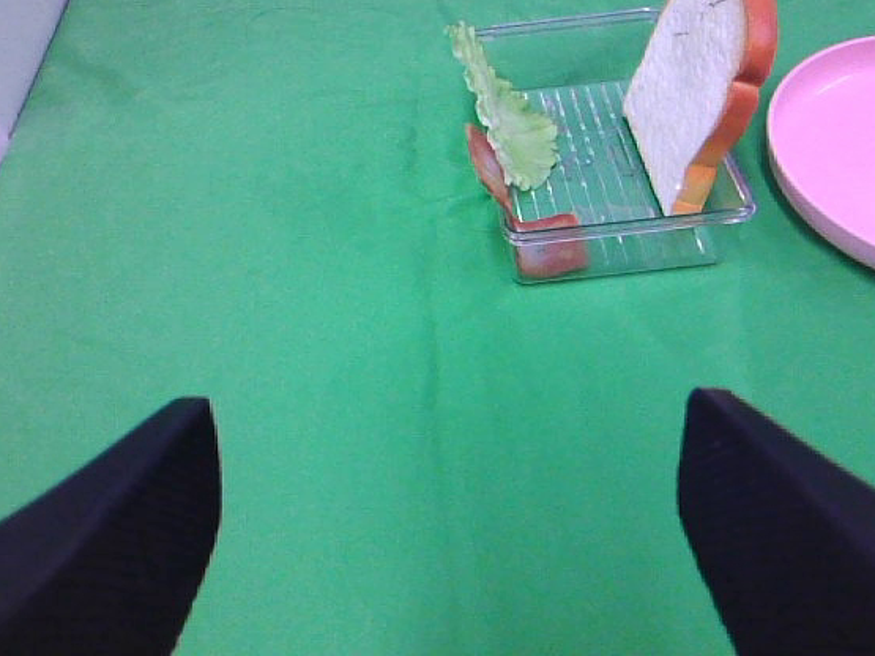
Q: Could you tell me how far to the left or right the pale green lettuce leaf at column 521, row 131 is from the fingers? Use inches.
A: 2.2 inches to the right.
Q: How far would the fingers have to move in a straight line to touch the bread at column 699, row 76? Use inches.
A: About 14.1 inches.
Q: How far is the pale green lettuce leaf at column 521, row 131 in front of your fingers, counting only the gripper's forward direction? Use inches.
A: About 16.1 inches.
